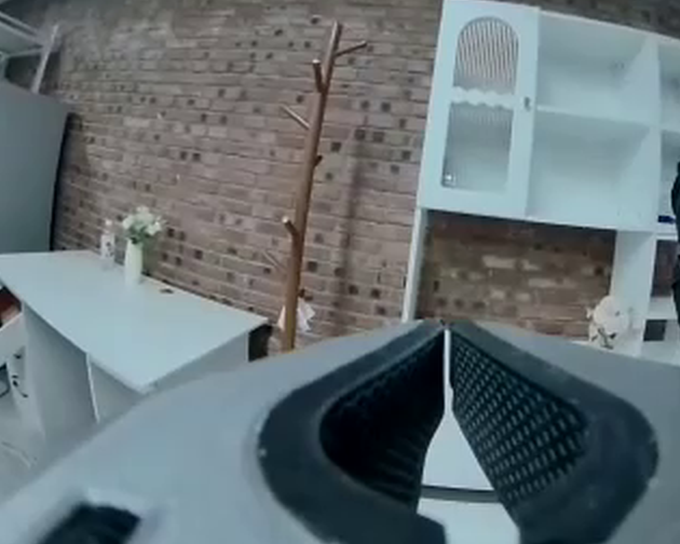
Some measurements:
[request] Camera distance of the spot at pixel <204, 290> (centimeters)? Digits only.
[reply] 150.4
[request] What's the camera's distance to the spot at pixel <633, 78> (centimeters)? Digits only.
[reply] 64.8
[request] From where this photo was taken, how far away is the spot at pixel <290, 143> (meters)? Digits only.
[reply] 1.254
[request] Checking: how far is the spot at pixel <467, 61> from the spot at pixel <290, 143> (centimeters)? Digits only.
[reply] 76.9
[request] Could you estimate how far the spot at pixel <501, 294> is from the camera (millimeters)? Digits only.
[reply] 1116
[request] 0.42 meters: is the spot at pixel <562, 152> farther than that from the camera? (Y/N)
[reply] Y
